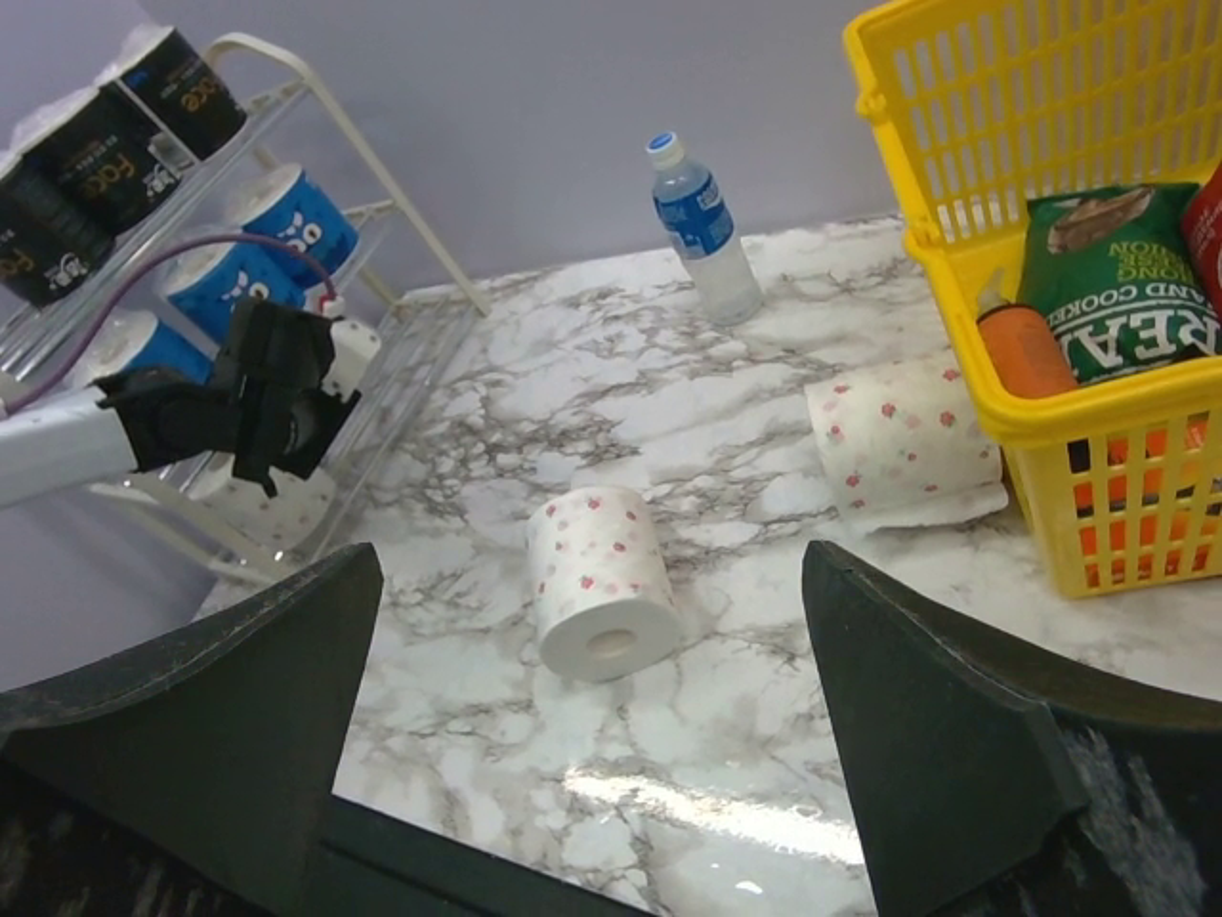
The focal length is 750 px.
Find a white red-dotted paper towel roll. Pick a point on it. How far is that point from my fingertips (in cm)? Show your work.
Where the fingertips would meet: at (585, 562), depth ≈ 14.9 cm
White red-dotted paper towel roll: at (905, 453), depth ≈ 51.8 cm
Ahead = object depth − fingertip depth = 51.8 − 14.9 = 36.9 cm
Right of the fingertips ≈ 20.7 cm
Down from the fingertips ≈ -2.6 cm
Distance = √(ahead² + right² + down²) = √(36.9² + 20.7² + (-2.6)²) = 42.4 cm
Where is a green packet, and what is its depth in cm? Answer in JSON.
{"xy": [1110, 277], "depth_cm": 53.3}
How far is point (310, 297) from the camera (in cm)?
84.4
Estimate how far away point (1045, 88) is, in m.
0.610
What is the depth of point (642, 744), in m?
0.562
